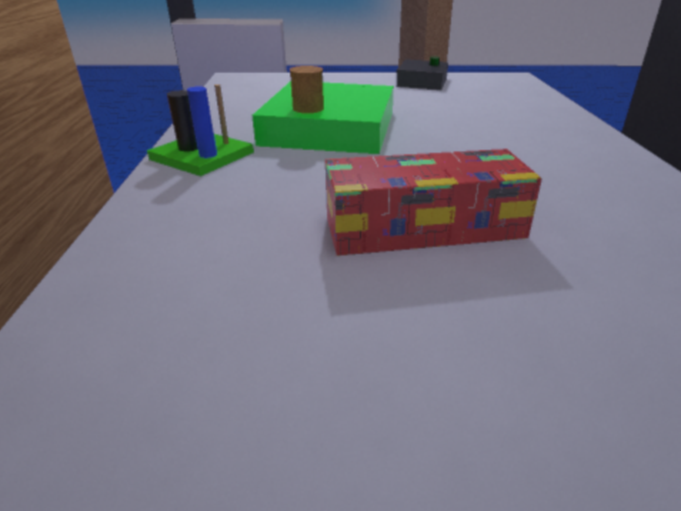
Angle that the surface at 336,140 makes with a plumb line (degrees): 0
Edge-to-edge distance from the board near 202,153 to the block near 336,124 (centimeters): 1.6
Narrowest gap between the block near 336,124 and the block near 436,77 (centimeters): 13.7
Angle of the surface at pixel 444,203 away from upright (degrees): 0
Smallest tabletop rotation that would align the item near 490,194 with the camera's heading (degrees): 83
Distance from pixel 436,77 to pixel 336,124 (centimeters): 30.8
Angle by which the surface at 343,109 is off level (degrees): 0
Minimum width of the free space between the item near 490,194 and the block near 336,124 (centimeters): 13.6
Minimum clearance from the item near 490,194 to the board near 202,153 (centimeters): 15.3
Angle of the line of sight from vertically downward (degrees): 57
